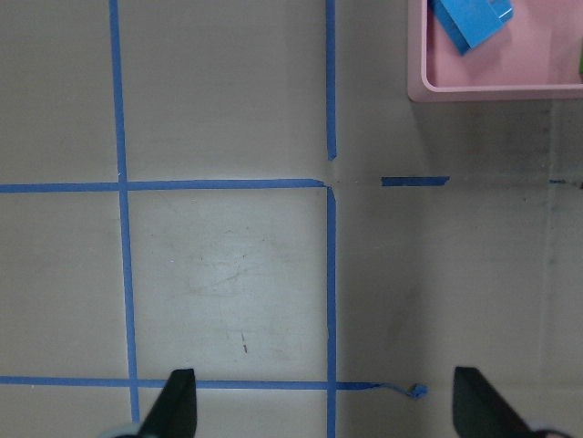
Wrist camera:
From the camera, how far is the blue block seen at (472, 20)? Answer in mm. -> Its depth is about 414 mm.
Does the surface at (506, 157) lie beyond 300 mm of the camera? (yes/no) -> yes
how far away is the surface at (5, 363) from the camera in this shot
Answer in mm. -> It's roughly 520 mm from the lens.
